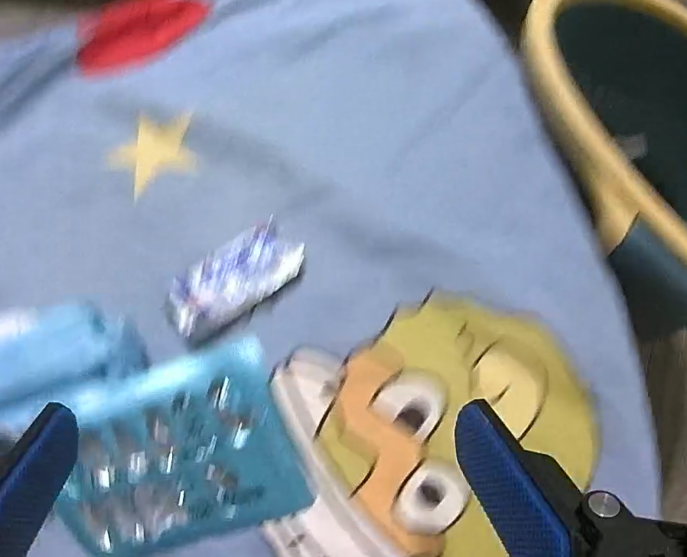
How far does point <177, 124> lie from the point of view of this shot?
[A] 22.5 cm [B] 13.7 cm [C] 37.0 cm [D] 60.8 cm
A

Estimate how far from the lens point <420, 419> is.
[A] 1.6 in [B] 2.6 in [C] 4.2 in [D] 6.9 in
D

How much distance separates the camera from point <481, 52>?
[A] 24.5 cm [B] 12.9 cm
A

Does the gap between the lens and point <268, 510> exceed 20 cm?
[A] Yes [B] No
B

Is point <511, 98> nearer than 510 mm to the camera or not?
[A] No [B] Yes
B

